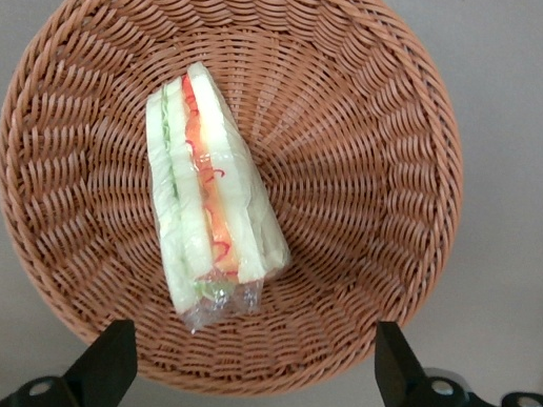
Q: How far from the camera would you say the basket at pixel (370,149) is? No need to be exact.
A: 29 cm
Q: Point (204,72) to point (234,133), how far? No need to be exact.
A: 5 cm
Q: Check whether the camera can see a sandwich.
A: yes
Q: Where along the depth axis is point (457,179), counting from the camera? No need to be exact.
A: 24 cm
